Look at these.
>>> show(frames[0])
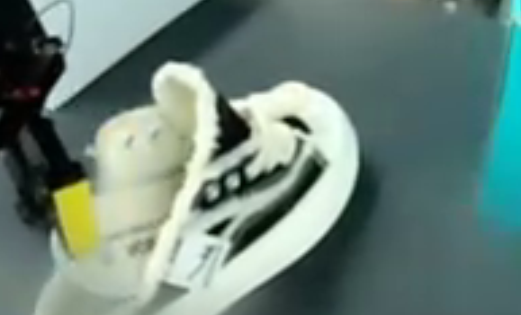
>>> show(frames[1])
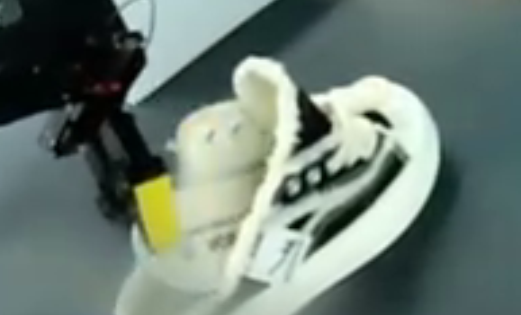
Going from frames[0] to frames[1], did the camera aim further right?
no
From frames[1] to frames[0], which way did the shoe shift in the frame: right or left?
left
